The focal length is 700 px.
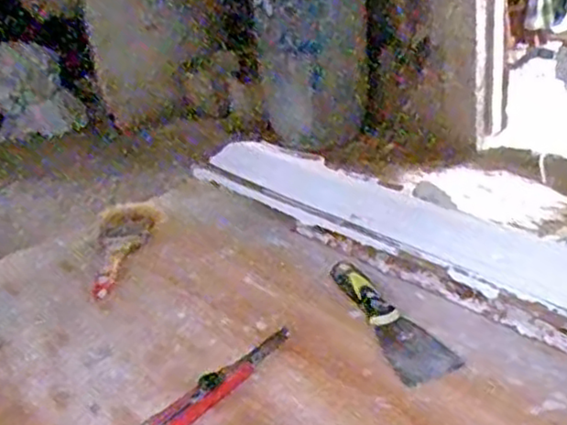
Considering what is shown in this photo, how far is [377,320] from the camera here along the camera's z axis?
2.234 feet

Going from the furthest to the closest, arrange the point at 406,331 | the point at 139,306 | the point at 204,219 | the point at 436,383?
the point at 204,219 > the point at 139,306 > the point at 406,331 > the point at 436,383

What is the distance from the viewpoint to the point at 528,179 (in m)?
2.82

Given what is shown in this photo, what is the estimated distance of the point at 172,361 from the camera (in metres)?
0.65

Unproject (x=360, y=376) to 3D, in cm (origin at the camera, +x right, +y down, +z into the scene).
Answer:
(6.9, 14.7, 61.8)

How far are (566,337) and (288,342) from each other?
251mm

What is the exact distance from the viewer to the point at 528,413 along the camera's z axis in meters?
0.55

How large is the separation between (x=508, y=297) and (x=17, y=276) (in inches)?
23.01

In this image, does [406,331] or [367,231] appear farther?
[367,231]

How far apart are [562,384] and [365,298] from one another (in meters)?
0.21

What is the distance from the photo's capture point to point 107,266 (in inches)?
32.18

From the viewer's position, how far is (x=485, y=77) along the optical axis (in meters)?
2.83

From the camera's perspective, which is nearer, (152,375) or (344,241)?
(152,375)

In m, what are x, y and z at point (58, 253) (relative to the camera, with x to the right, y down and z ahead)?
(-0.291, 0.053, 0.898)

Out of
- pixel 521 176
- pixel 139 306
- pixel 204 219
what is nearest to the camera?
pixel 139 306

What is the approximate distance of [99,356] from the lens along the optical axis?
66.9 cm

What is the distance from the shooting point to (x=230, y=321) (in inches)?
28.10

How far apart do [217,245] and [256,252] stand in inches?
1.98

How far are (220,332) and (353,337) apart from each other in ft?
0.43

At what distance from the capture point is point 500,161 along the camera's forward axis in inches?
112.20

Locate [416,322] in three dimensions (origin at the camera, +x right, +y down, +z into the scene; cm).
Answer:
(12.8, 10.7, 67.0)

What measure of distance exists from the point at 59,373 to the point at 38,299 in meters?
0.15

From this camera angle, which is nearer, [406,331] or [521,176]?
[406,331]
